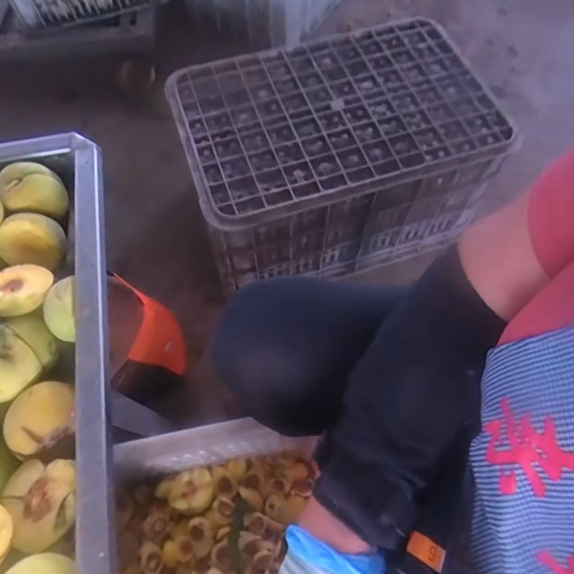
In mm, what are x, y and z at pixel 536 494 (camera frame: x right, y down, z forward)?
(128, 107, 224)

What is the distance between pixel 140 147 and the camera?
117.5cm

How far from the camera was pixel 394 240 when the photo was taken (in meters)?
0.923

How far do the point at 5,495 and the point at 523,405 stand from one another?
0.363 metres

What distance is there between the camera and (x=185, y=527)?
1.942ft

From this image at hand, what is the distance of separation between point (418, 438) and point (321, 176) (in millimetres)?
497

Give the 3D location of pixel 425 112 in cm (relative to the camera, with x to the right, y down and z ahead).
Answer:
(25.5, -32.1, 79.8)

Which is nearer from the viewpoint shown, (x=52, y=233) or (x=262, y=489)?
(x=52, y=233)

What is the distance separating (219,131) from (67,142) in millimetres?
337

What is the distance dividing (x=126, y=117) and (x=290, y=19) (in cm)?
50.6

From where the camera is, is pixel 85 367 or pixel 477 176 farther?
pixel 477 176

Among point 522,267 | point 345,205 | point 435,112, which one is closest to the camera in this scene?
point 522,267

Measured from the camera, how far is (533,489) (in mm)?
224

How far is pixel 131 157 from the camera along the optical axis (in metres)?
1.194

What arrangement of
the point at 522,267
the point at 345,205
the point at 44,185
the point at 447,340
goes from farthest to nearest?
the point at 345,205
the point at 44,185
the point at 447,340
the point at 522,267

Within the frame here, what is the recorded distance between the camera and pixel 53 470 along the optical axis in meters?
0.330

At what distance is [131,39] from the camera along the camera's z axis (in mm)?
1024

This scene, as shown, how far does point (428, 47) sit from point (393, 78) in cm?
21.7

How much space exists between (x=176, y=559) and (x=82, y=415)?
36.2 cm

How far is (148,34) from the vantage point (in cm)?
104.6

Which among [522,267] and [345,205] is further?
[345,205]

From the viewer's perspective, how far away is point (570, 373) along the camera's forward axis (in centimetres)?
21.2

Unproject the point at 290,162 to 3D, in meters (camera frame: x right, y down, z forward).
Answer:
(0.006, -0.198, 0.693)
